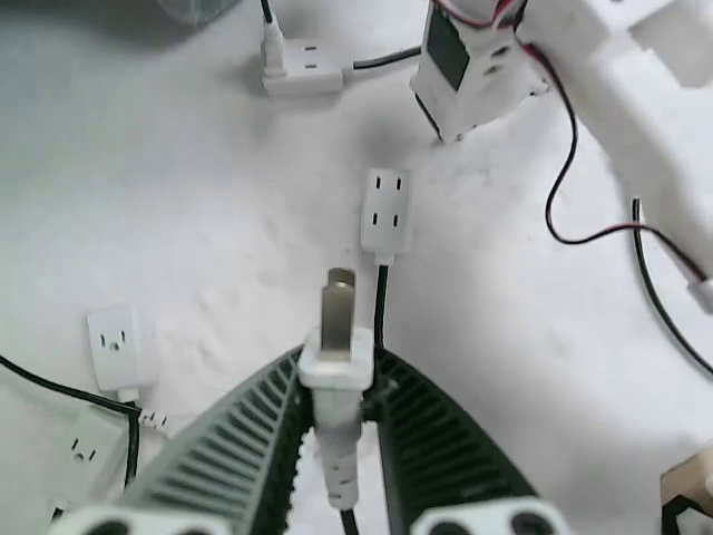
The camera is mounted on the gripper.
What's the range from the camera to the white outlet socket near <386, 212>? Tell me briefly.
Maybe 11.7 in.
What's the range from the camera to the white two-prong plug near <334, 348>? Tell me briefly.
Maybe 4.4 in.
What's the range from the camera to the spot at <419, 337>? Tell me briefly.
Maybe 11.6 in.
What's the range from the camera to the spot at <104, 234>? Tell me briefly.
Maybe 12.3 in.
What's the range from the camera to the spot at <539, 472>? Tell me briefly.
Maybe 11.3 in.
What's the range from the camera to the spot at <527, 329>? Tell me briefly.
Maybe 11.5 in.
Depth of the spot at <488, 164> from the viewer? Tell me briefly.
Looks like 11.7 in.
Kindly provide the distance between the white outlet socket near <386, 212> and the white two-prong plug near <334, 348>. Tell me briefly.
7.6 in
